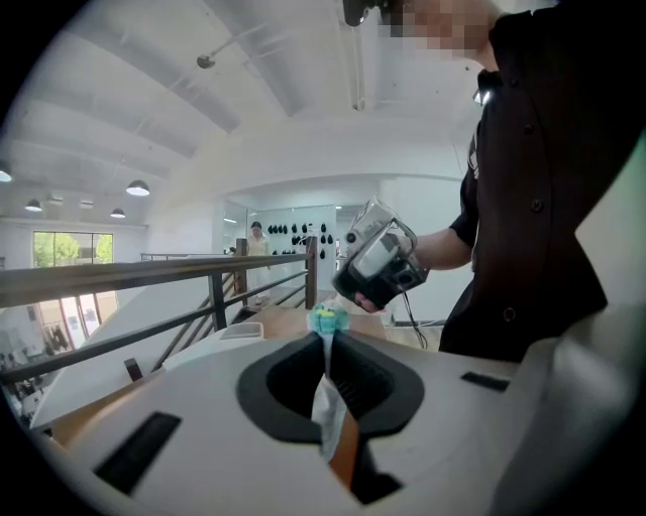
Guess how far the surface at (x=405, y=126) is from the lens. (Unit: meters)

1.822 m.

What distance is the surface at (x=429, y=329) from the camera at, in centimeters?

199.5 cm.

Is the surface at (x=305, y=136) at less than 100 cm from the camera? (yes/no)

No.

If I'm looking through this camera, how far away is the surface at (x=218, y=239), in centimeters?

313.4 cm.

